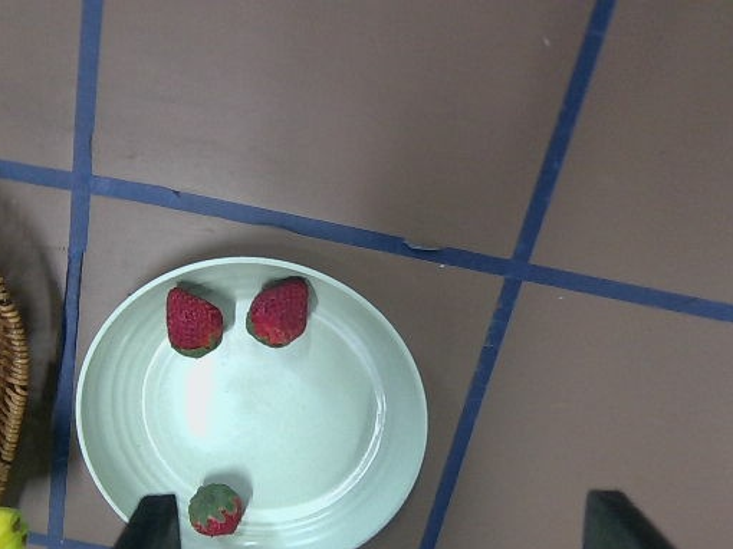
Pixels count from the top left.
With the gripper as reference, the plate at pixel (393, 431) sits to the right.
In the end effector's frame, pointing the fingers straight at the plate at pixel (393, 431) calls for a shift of 1.9 centimetres to the right and 5.9 centimetres down.
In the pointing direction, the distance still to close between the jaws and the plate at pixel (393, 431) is 22.0 centimetres.
